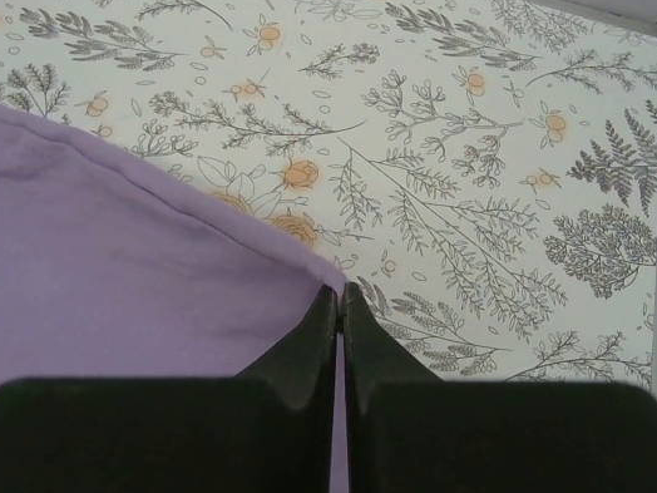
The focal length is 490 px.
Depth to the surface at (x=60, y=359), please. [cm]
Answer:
23.8 cm.
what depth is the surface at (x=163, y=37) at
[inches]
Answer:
Depth: 12.3 in.
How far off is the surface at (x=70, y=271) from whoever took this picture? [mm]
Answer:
249 mm.
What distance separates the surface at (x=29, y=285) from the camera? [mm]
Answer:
The camera is 246 mm from the surface at (x=29, y=285).
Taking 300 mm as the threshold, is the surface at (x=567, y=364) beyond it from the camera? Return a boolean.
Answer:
False
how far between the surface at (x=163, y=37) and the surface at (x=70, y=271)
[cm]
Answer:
I get 16.2 cm.
